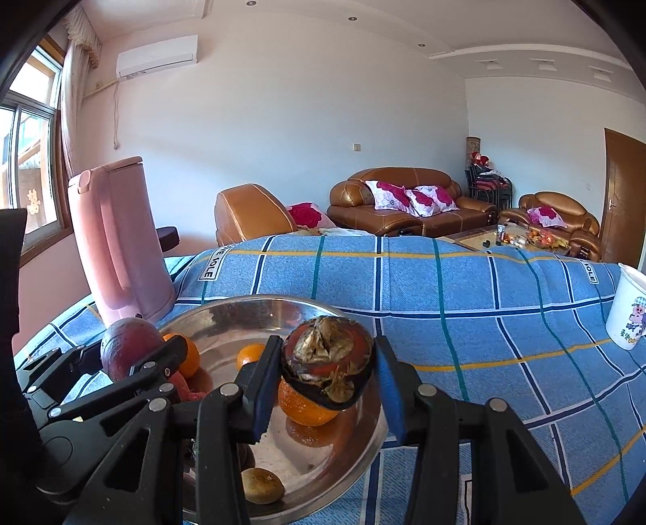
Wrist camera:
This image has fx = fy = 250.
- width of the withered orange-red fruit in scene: 0.042 m
